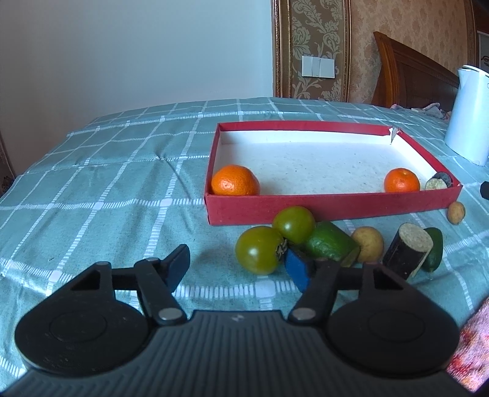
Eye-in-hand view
A tight bounding box around the orange at pixel x=233, y=180 must grow to also include the small tan fruit at pixel x=369, y=239. Which side edge has to be pushed outward, the left or right one?

right

Should the camera pan left to bring the wooden headboard at pixel x=411, y=80 to the centre of the shot?

no

Which side of the small tan fruit at pixel x=369, y=239, right or left from the camera's view, can a gripper come in from sideways with no risk of bumping the orange at pixel x=233, y=180?

right

